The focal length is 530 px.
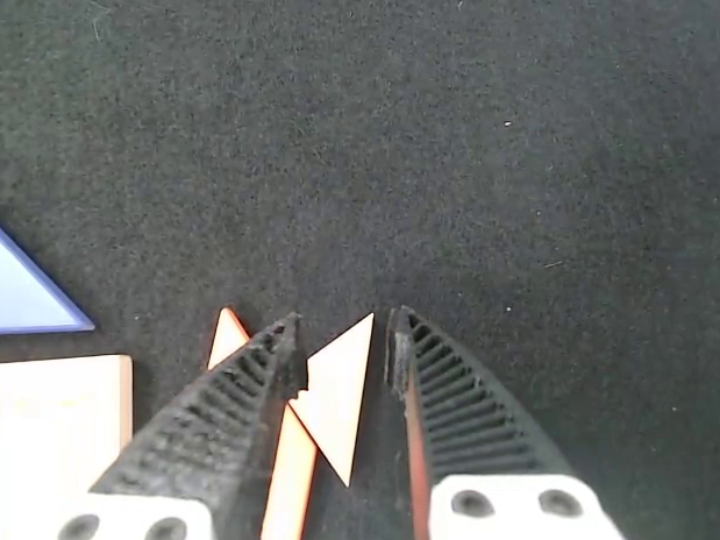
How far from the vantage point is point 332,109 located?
174mm

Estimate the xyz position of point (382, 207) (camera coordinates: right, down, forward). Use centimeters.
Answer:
(0.7, -2.0, 16.7)

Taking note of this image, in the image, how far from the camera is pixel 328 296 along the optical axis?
0.529 ft

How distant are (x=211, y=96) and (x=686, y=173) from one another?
6.08 inches

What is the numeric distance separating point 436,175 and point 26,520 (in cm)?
15.8

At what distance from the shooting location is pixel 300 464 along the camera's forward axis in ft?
0.484

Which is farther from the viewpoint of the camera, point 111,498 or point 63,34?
point 63,34

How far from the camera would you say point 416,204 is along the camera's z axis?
0.547 feet

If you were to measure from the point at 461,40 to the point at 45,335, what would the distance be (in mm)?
163

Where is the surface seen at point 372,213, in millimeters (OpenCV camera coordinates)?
(4, -18, 166)

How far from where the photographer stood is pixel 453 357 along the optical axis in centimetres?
11.4

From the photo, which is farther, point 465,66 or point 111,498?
point 465,66

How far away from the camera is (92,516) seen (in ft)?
0.249

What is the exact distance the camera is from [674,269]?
0.529 feet

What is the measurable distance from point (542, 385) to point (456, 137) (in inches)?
3.18

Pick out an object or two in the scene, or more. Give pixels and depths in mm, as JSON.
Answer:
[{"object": "orange triangle", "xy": [335, 398], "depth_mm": 148}]

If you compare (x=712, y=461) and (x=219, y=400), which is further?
(x=712, y=461)

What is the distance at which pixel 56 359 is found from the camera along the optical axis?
159mm
